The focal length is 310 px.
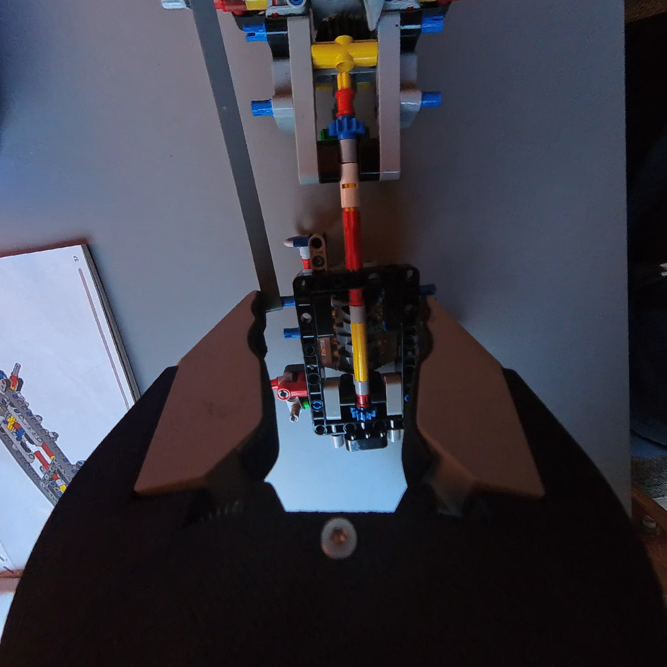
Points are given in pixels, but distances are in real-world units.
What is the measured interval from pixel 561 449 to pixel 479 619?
4.2 centimetres

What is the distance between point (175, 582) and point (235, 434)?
0.029 meters

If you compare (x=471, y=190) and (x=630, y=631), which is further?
(x=471, y=190)

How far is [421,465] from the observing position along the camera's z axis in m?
0.072

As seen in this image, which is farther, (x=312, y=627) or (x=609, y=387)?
(x=609, y=387)

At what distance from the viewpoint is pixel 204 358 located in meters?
0.095

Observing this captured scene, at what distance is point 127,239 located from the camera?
18.7 centimetres

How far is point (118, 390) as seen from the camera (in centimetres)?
21.6

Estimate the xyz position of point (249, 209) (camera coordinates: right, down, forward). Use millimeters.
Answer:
(-34, -52, 126)

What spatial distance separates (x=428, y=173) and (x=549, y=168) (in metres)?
0.062

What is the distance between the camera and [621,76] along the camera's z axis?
0.140 m

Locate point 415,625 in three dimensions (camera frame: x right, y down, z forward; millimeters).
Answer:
(11, 39, 42)

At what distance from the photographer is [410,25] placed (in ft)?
0.343

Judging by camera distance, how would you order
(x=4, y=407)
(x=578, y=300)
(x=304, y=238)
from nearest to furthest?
(x=304, y=238) < (x=578, y=300) < (x=4, y=407)

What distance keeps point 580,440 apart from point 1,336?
391 mm

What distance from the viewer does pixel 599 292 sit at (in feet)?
0.561

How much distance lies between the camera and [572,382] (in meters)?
0.188

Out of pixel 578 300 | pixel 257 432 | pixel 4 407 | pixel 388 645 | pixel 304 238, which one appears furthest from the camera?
pixel 4 407

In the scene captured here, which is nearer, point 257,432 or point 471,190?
point 257,432

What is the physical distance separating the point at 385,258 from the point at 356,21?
101 mm

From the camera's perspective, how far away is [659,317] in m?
0.168

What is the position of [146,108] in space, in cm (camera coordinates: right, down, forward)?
(-10.1, -12.3, 16.5)

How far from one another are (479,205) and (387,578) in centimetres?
17.4
